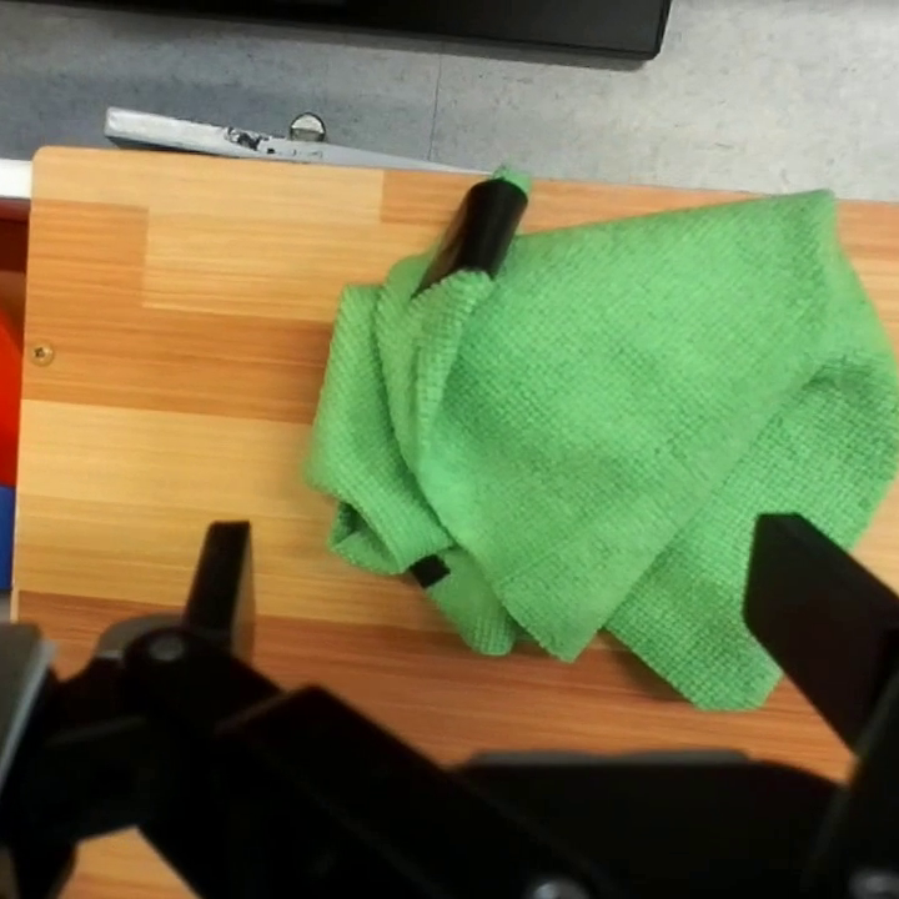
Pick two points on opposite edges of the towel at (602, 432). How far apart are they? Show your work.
Actual span: about 12.3 cm
Endpoints: (573, 228), (634, 653)
Span in the image = sqrt((634 - 573)^2 + (653 - 228)^2) = 429 px
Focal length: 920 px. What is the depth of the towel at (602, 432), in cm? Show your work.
Depth = focal length * actual span / span in the image = 920 * 12.3 / 429 = 26.4 cm
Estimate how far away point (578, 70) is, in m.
0.798
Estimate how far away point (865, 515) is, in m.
0.258
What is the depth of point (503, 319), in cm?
24.6
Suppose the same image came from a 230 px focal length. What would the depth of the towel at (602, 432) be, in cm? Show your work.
Depth = focal length * actual span / span in the image = 230 * 12.3 / 429 = 6.6 cm
